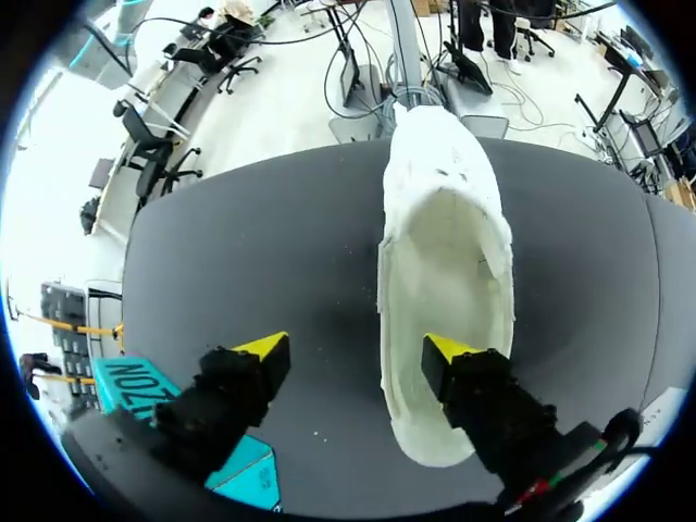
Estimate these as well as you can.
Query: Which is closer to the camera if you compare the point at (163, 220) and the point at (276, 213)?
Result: the point at (276, 213)
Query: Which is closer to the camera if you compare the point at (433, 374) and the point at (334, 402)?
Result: the point at (433, 374)
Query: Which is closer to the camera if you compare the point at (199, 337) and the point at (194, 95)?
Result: the point at (199, 337)
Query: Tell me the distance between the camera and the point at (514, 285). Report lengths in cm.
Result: 17.9 cm
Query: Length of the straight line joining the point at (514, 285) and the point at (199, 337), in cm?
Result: 41.1 cm
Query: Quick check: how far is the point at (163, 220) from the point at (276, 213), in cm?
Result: 34.6 cm
